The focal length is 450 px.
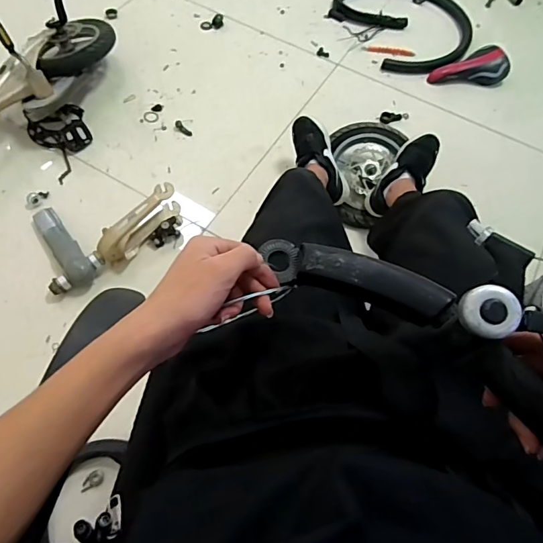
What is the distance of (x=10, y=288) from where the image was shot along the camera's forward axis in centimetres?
104.3

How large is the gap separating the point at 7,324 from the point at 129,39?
3.270 feet

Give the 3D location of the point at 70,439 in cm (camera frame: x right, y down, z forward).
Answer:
(-12.8, 10.7, 28.4)

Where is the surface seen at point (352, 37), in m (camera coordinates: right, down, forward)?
(0.277, -0.805, 1.512)

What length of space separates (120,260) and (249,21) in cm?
100.4

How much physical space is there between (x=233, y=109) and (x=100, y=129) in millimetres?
401

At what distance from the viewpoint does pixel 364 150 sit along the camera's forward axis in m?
1.206

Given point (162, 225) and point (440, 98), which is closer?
point (162, 225)

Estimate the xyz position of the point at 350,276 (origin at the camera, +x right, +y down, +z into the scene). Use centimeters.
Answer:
(6.2, 0.3, 35.9)

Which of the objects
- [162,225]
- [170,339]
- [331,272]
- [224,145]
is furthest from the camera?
[224,145]

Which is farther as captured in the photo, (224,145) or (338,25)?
(338,25)

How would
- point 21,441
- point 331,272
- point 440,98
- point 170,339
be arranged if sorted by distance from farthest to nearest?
1. point 440,98
2. point 331,272
3. point 170,339
4. point 21,441

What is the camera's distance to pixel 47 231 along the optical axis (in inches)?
43.12

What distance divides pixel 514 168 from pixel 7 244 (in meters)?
1.422

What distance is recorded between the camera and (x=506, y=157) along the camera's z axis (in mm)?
1355

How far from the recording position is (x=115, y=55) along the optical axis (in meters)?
1.399

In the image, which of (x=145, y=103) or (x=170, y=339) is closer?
(x=170, y=339)

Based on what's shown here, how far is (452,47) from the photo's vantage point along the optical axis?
4.969ft

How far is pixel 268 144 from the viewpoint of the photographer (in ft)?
4.209

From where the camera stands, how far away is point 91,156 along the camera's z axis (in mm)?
1241

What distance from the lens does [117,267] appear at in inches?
43.29

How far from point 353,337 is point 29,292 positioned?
0.877 metres

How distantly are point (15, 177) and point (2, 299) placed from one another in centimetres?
35.7
